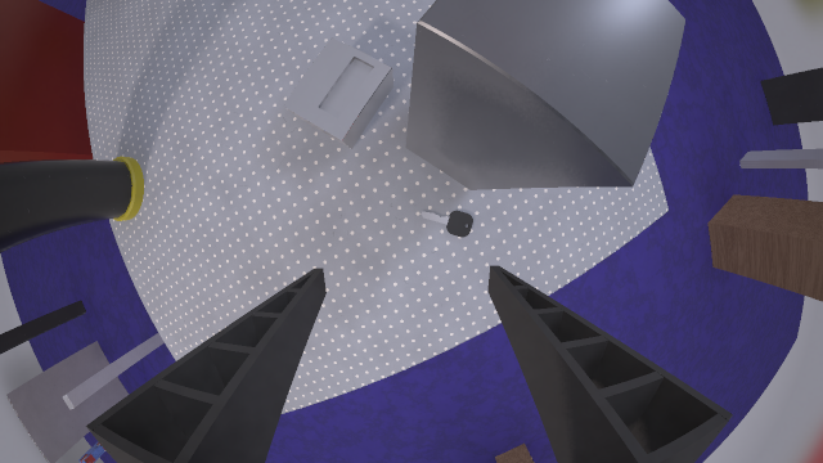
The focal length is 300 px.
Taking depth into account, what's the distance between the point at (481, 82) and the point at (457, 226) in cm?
approximately 23.1 cm
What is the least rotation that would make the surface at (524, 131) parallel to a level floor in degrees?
approximately 90 deg
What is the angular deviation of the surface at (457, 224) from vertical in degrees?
approximately 90 deg
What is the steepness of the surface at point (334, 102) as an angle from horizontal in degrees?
approximately 1 deg
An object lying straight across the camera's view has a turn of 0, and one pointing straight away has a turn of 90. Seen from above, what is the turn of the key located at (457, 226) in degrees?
approximately 16 deg
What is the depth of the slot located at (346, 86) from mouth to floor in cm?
approximately 0.5 cm
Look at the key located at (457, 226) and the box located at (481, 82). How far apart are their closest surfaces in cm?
approximately 2.4 cm
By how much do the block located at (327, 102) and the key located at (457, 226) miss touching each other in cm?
approximately 9.7 cm
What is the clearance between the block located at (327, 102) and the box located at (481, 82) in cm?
approximately 4.6 cm
